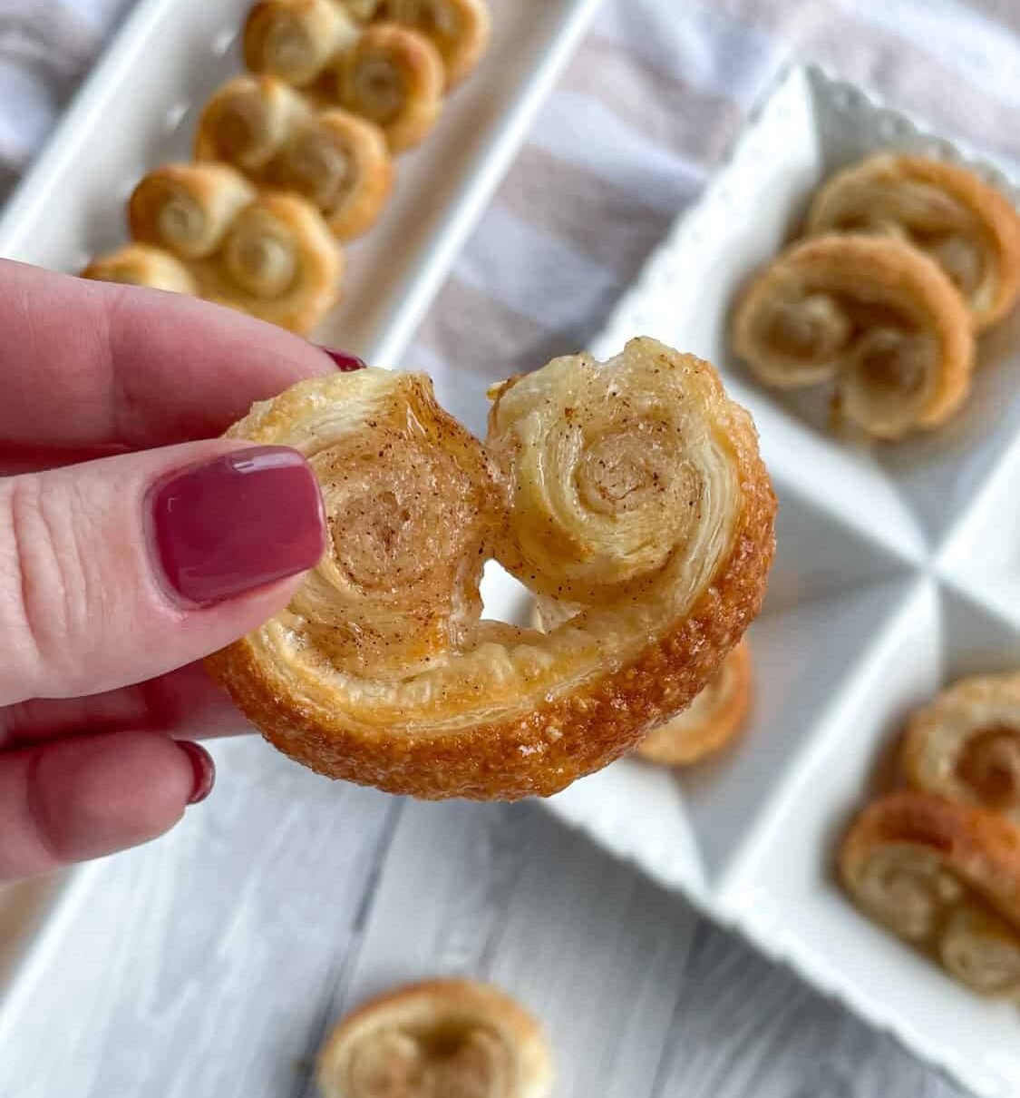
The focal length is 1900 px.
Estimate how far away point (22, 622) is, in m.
0.157
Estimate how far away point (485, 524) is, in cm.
16.1
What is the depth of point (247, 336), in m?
0.199
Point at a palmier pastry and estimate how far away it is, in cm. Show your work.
Position in the image: (542, 511)
Opposite edges: (235, 700), (757, 449)
Apparent size = √((757 - 235)² + (700 - 449)²) = 579 px
Physical size ≈ 4.8 cm
Depth = focal length · physical size / apparent size = 1900 · 4.8 / 579 = 15.8 cm
